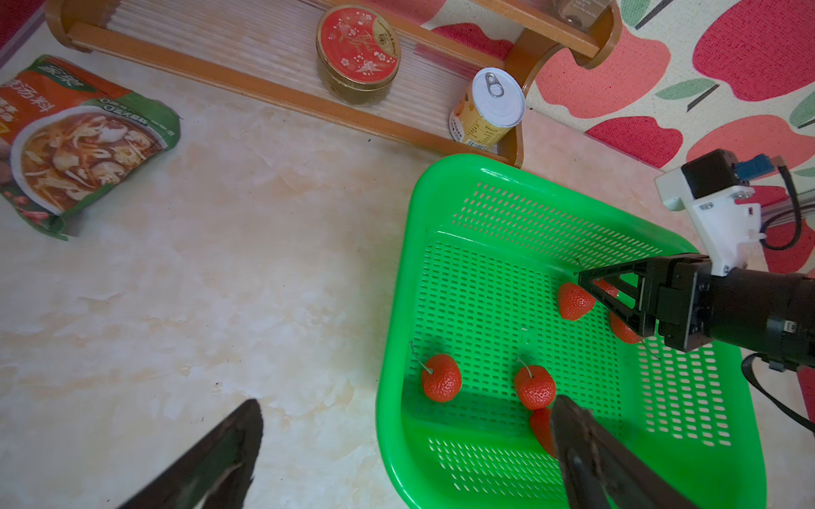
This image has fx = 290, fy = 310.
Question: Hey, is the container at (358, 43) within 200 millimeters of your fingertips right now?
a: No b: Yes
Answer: a

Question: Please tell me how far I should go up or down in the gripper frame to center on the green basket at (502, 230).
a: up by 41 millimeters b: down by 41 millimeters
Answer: b

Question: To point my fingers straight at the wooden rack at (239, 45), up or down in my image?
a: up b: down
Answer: a

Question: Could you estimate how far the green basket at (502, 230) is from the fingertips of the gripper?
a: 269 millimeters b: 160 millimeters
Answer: a

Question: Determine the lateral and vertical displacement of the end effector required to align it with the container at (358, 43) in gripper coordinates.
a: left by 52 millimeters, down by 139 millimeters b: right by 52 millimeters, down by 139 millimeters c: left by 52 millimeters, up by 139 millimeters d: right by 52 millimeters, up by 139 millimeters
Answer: c

